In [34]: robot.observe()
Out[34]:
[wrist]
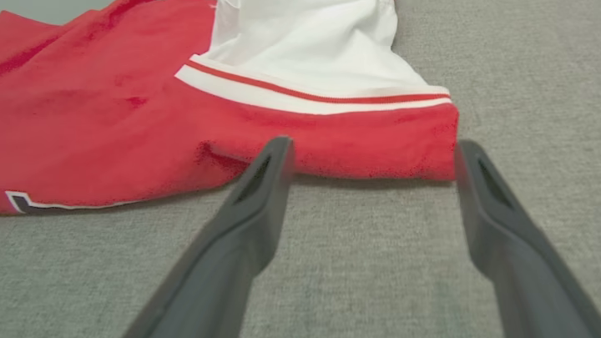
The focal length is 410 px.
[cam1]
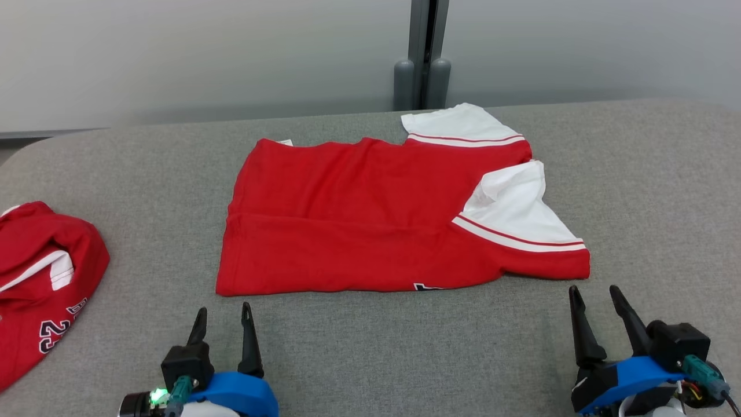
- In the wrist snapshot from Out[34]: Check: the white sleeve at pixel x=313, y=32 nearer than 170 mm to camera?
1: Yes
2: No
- 2
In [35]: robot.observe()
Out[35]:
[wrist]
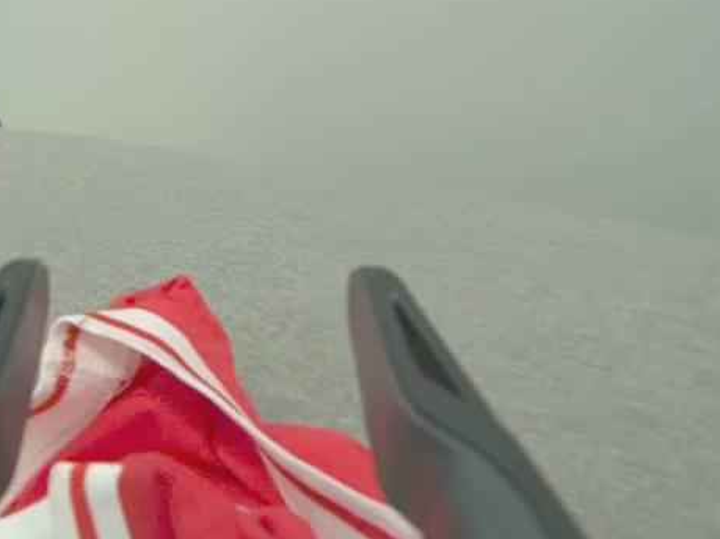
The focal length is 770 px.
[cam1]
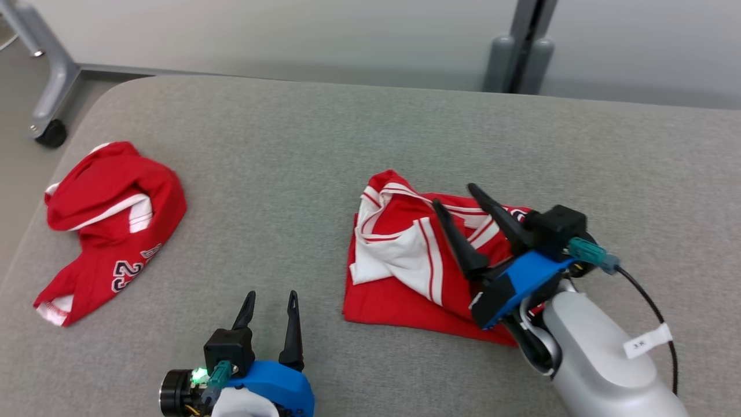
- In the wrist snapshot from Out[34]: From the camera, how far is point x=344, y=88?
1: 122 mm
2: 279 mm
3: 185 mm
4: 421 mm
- 3
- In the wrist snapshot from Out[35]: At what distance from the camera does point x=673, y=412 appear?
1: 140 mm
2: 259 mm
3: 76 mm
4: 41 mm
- 2
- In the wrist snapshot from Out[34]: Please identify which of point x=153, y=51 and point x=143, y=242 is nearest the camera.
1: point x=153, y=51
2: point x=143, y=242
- 2
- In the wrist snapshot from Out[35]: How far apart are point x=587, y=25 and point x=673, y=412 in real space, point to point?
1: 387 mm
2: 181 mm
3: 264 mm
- 1
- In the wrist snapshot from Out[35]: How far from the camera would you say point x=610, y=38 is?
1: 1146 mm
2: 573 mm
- 2
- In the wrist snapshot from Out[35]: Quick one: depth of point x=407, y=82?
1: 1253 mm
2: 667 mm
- 2
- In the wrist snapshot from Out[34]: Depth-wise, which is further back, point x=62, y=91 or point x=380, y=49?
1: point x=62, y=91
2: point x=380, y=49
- 1
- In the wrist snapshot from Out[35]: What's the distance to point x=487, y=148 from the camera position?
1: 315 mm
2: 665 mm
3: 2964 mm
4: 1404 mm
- 2
